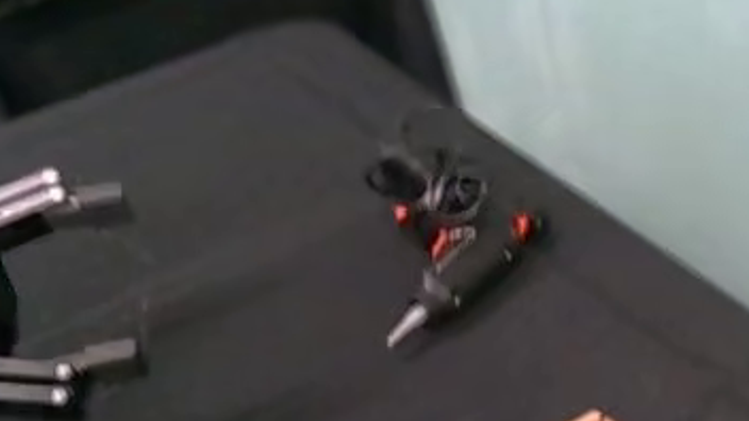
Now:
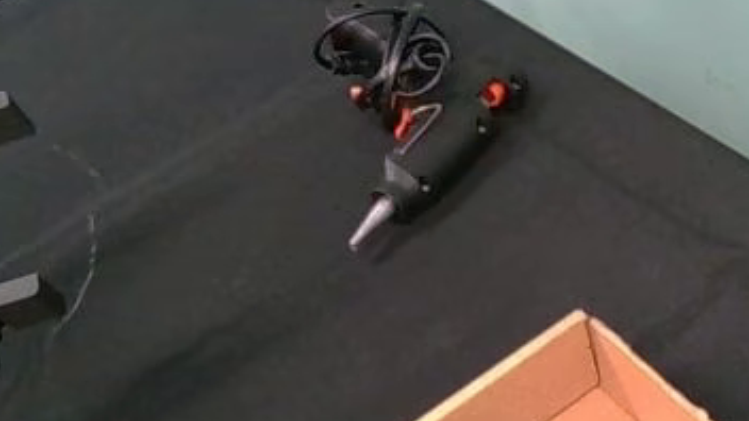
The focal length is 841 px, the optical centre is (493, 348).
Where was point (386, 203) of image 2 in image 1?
[422, 309]
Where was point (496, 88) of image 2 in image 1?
[523, 222]
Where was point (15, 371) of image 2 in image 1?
out of view
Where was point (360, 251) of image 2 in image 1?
[395, 349]
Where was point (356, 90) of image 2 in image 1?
[401, 211]
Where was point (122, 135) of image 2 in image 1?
[177, 228]
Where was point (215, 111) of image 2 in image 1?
[265, 216]
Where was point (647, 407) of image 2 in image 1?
out of view
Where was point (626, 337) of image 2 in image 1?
out of view
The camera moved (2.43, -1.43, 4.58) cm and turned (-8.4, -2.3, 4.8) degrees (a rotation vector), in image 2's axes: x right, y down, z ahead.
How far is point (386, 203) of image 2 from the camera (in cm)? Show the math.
Same point in image 1: (422, 309)
Lens distortion: small
Corrected for the turn = (422, 309) rotated by (8.4, 2.3, -4.8) degrees = (447, 189)
Parallax in x = 447 - 386 = 61 px
Pixels from centre = 447 - 493 = -46 px
Depth = (focal length * move right - pixels from centre * move ahead) / parallax = (841 * 2.43 - (-46) * 4.58) / 61 = (2043.63 - (-210.68)) / 61 = 2254.31 / 61 = 37.0 cm
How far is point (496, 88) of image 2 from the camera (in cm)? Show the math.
Same point in image 1: (523, 222)
Lens distortion: small
Corrected for the turn = (523, 222) rotated by (8.4, 2.3, -4.8) degrees = (542, 88)
Parallax in x = 542 - 496 = 46 px
Pixels from centre = 542 - 493 = 49 px
Depth = (focal length * move right - pixels from centre * move ahead) / parallax = (841 * 2.43 - 49 * 4.58) / 46 = (2043.63 - 224.42) / 46 = 1819.21 / 46 = 39.5 cm
